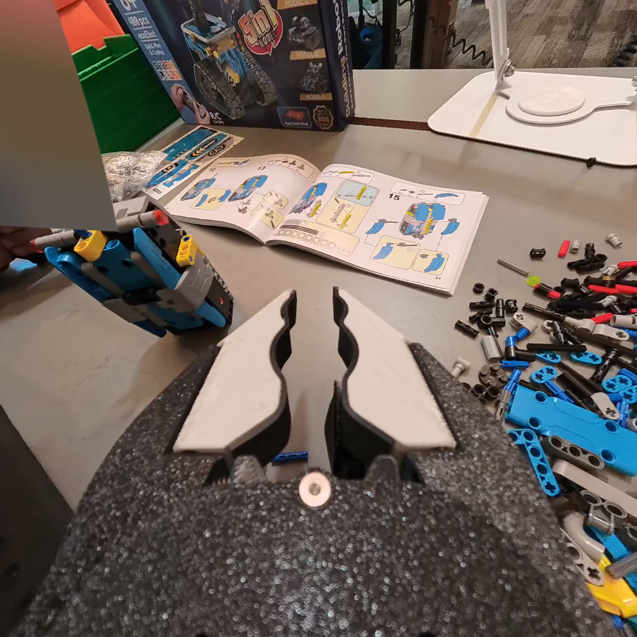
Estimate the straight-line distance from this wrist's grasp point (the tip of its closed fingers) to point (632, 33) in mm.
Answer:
3087

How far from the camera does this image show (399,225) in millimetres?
257

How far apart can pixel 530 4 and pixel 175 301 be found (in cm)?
381.6

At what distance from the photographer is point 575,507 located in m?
0.13

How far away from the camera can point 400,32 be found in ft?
7.24

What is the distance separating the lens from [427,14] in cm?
105.8

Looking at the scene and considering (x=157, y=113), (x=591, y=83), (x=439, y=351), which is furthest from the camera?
(x=157, y=113)

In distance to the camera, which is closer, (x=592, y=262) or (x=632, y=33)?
(x=592, y=262)

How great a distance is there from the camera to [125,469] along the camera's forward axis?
0.192 feet

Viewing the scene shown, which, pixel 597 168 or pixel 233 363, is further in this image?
pixel 597 168

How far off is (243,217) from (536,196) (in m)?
0.29

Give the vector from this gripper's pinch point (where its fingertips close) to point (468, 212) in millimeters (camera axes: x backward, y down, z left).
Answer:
(-99, -85, -141)

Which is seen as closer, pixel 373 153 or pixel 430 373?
pixel 430 373

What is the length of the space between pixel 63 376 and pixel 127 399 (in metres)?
0.08

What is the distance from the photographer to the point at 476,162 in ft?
0.95

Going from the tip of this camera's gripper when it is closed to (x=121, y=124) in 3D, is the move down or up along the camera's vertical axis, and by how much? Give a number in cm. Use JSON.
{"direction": "up", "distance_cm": 30.7}

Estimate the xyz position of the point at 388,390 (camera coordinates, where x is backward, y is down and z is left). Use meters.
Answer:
(-0.077, 0.021, -0.020)

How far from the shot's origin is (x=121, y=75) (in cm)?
41.9

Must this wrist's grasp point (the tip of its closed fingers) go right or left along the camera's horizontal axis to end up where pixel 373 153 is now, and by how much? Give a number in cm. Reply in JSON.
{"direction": "right", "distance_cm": 7.0}

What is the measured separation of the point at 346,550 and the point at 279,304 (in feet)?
0.29

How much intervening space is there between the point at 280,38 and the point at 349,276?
0.995 ft

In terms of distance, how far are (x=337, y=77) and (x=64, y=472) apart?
473mm

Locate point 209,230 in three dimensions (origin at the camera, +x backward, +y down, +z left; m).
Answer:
(-0.316, -0.104, 0.129)

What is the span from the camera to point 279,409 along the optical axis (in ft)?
0.23

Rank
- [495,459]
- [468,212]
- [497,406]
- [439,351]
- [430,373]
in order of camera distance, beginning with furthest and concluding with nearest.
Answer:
[468,212]
[439,351]
[497,406]
[430,373]
[495,459]

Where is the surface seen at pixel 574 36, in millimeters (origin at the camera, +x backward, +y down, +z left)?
(-1821, -1920, -1742)

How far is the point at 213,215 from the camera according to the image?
302 mm
